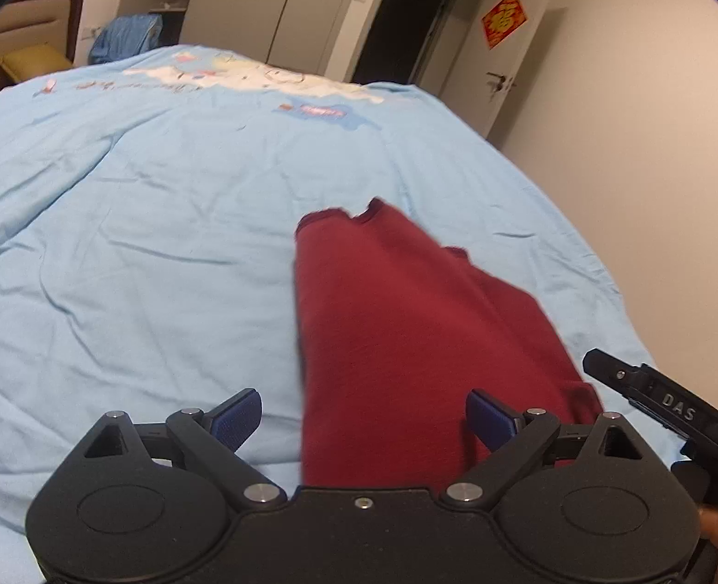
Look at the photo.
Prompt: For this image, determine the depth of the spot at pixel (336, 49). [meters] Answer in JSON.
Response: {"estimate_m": 2.350}

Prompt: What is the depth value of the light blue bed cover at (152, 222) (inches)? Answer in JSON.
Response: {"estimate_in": 11.3}

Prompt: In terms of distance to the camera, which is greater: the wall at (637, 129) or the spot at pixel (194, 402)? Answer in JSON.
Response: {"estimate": "wall at (637, 129)"}

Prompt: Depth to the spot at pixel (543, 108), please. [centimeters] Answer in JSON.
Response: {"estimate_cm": 197.3}

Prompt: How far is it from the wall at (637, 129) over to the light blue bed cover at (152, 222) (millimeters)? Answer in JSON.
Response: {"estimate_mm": 2032}

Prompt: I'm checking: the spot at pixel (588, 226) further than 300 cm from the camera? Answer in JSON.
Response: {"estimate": false}

